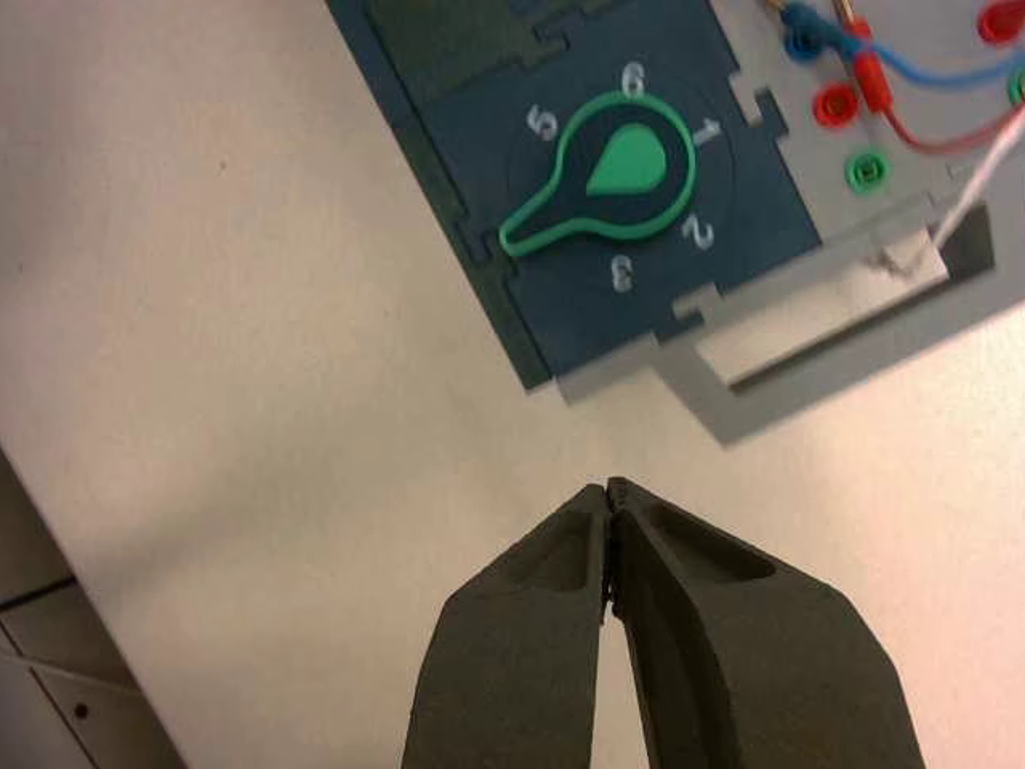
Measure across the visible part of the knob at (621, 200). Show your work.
Actual size: about 3.9 cm
Opposite edges: (554, 157), (665, 228)
Apparent size = sqrt((665 - 554)^2 + (228 - 157)^2) = 132 px
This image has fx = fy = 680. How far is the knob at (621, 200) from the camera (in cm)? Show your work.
Depth = focal length * actual size / apparent size = 680 * 3.9 / 132 = 20.1 cm
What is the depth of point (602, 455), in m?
0.32
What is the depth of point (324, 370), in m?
0.33
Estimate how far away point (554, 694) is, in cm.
6.9
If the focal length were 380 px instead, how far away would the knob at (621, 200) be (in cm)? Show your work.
Depth = focal length * actual size / apparent size = 380 * 3.9 / 132 = 11.2 cm
